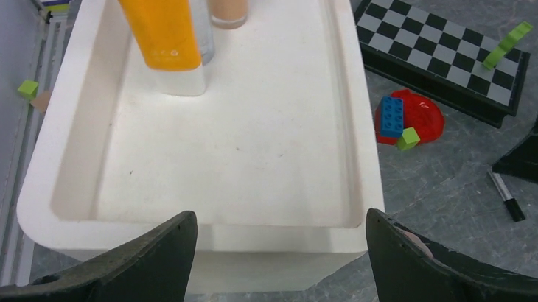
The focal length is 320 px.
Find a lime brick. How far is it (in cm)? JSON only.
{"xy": [408, 140], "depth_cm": 48.7}
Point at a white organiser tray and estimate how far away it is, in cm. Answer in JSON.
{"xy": [252, 154], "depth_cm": 21.5}
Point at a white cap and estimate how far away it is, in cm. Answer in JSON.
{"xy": [178, 82], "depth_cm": 21.5}
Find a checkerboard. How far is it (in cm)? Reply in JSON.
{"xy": [408, 33], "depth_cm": 56.4}
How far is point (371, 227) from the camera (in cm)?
14.0
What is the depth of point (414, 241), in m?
0.10
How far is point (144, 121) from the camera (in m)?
0.22
